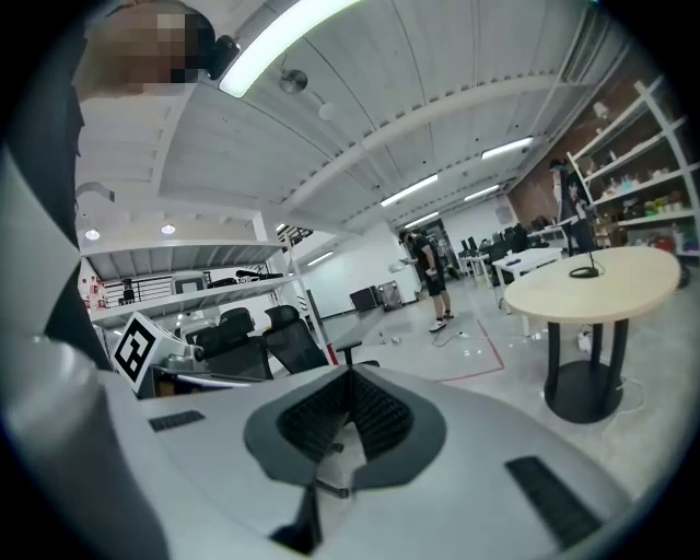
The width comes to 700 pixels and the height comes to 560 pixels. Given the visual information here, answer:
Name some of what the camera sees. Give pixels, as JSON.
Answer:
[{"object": "table", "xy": [625, 279]}, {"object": "lamp", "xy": [584, 273]}]

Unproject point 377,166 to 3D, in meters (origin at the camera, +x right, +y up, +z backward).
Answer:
(0.347, 1.732, -2.088)

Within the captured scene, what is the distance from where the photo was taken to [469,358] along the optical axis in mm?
1377

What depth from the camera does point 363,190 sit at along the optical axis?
9.966ft

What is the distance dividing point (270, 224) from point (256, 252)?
2.479 ft

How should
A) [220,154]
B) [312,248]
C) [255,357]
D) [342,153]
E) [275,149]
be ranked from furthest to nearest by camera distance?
[312,248]
[342,153]
[275,149]
[220,154]
[255,357]

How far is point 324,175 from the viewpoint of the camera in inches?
80.49

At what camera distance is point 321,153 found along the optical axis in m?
1.790

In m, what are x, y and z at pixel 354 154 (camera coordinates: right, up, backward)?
(0.012, 1.688, -1.801)

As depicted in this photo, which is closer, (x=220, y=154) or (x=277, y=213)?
(x=220, y=154)

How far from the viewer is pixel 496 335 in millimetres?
1489

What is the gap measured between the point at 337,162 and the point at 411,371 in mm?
2739

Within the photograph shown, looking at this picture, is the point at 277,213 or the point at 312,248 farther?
the point at 312,248

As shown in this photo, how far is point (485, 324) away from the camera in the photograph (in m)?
1.832

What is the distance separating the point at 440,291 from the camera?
8.214ft

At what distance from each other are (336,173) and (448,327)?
275.3 centimetres

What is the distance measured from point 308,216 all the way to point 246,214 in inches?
51.93

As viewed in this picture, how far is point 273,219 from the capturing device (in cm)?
230.3
